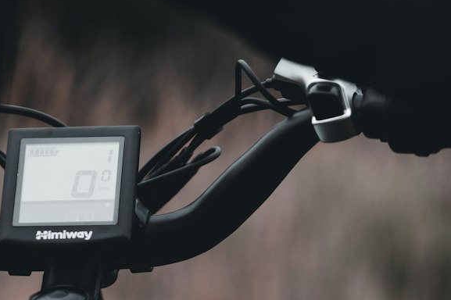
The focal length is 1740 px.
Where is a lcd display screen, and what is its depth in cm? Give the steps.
Position in the image: (68, 180)
Edges: (16, 193), (120, 169)
Apparent size = √((120 - 16)² + (193 - 169)²) = 107 px
Physical size ≈ 7.1 cm
Distance from the camera = focal length · physical size / apparent size = 1740 · 7.1 / 107 = 115.5 cm
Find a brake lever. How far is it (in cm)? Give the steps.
Position in the image: (320, 98)
Edges: (277, 62), (359, 133)
Apparent size = √((359 - 277)² + (133 - 62)²) = 108 px
Physical size ≈ 6.5 cm
Distance from the camera = focal length · physical size / apparent size = 1740 · 6.5 / 108 = 104.7 cm
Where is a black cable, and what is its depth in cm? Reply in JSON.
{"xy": [30, 113], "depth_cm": 120.5}
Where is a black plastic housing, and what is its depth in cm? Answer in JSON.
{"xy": [80, 226], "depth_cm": 113.3}
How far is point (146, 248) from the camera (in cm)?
114.9
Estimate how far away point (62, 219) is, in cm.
114.1
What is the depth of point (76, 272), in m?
1.143
